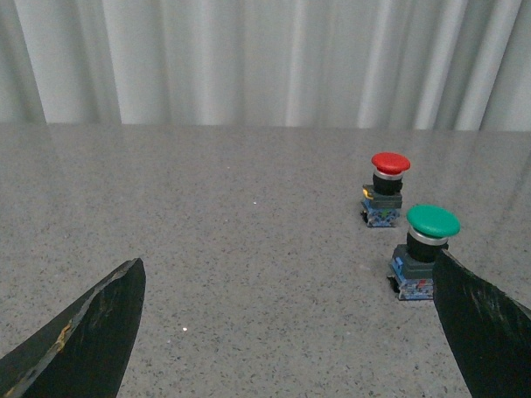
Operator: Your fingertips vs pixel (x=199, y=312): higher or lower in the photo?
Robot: In the photo, the fingertips appear higher than pixel (x=199, y=312).
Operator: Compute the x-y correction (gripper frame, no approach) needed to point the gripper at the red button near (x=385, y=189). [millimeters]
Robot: Shift 135mm to the right and 112mm down.
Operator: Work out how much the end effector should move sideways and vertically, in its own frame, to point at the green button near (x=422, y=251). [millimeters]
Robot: Shift 128mm to the right and 109mm down.
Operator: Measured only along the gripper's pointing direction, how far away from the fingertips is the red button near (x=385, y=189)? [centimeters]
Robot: Looks like 24.5cm.
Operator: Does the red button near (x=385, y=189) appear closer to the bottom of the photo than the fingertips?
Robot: No.
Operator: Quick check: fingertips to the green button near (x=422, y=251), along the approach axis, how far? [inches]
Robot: About 5.5in.
